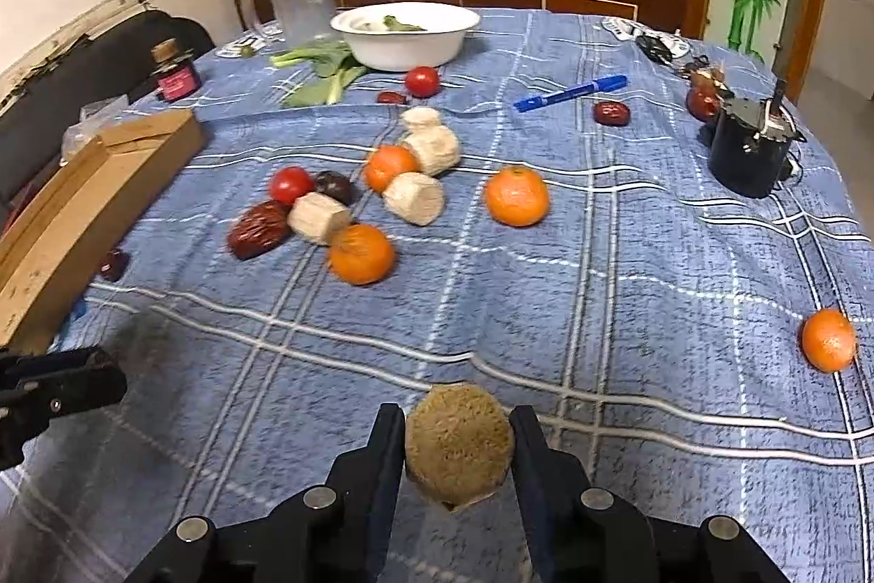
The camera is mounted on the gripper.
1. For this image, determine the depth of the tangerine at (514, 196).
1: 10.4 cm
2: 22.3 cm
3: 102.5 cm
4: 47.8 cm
2: 22.3 cm
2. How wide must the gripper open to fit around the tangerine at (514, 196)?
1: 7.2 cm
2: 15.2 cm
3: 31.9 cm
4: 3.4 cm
4: 3.4 cm
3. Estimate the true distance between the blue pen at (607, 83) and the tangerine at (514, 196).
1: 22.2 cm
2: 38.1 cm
1: 22.2 cm
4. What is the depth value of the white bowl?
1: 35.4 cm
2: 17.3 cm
1: 35.4 cm
